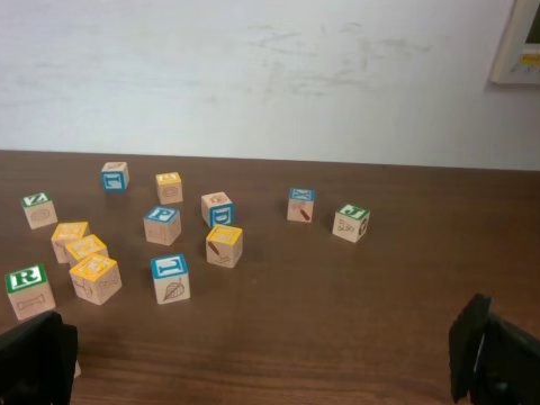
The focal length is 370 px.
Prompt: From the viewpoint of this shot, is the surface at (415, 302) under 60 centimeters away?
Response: Yep

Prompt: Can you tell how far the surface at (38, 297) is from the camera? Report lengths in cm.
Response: 30.3 centimeters

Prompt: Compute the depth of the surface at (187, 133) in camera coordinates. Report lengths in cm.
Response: 60.8 centimeters

